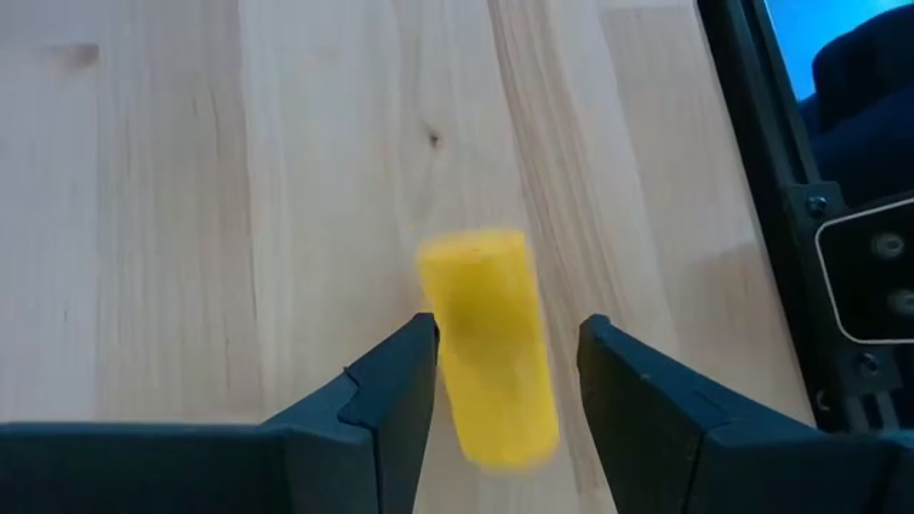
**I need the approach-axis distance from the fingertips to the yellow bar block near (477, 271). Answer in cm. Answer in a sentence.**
The remaining forward travel before the fingers are even with the yellow bar block near (477, 271) is 2.1 centimetres.

